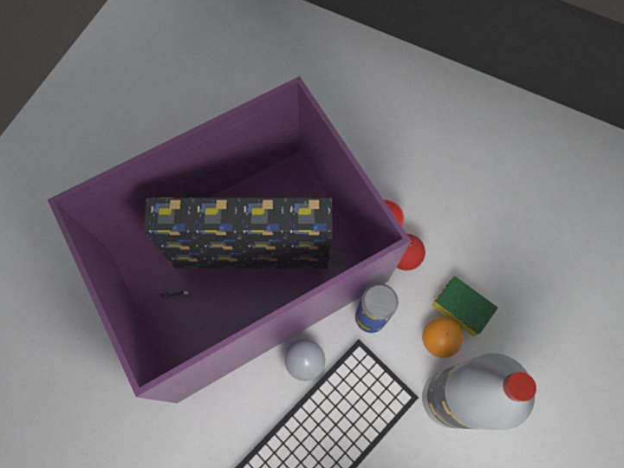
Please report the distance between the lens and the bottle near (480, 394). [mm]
621
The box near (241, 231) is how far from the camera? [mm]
755
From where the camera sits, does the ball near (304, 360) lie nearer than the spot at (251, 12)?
yes
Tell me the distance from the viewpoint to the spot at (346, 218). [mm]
946
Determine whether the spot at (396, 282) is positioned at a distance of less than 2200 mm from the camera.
yes
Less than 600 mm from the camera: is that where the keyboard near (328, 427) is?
no
